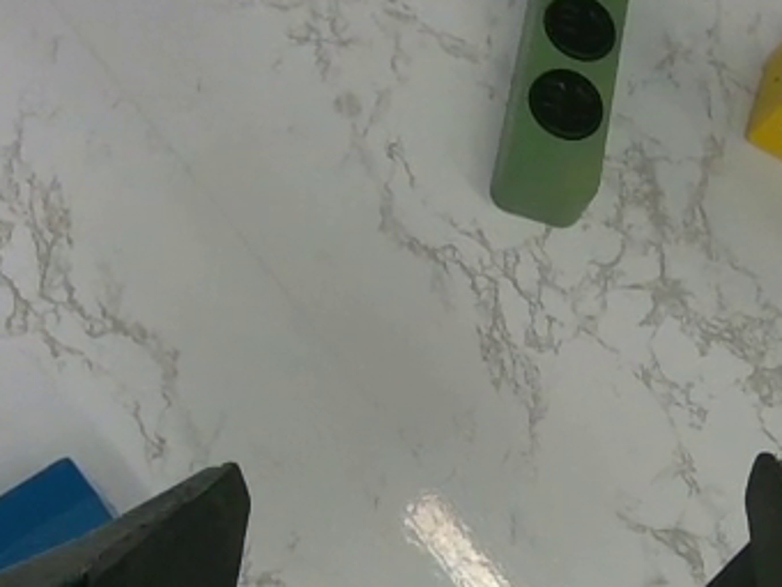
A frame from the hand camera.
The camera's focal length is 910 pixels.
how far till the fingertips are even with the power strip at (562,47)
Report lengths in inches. 12.4 in from the fingertips.
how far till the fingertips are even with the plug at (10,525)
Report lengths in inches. 2.6 in from the fingertips.
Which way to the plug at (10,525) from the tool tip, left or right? Pretty sure it's left.
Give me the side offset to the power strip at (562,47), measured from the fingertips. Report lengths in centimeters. Best guess: 3.1 cm right.
